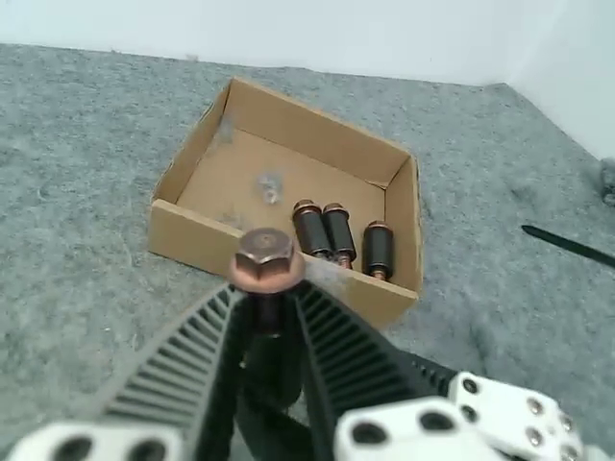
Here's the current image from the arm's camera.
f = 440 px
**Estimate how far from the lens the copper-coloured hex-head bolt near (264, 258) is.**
12.0 centimeters

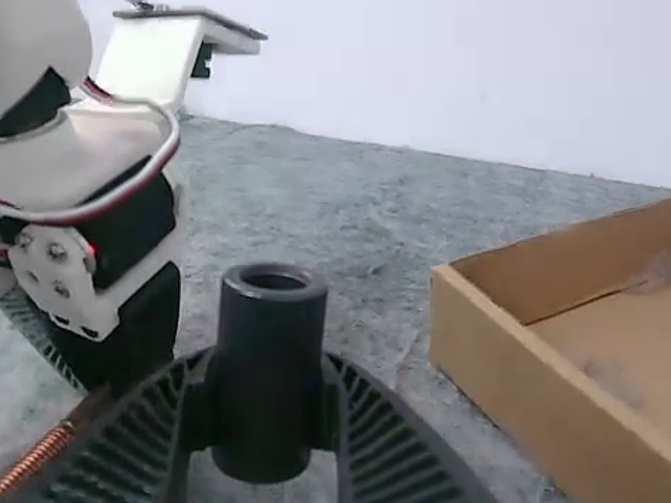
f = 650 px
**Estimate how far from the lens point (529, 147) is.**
42.1 centimeters

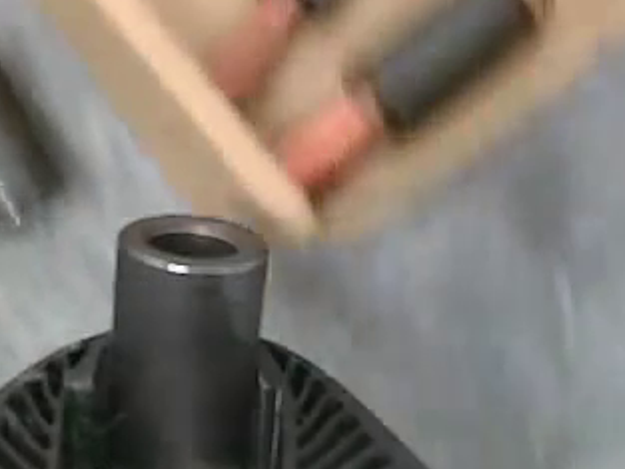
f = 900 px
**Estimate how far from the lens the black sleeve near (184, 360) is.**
11.1 centimeters

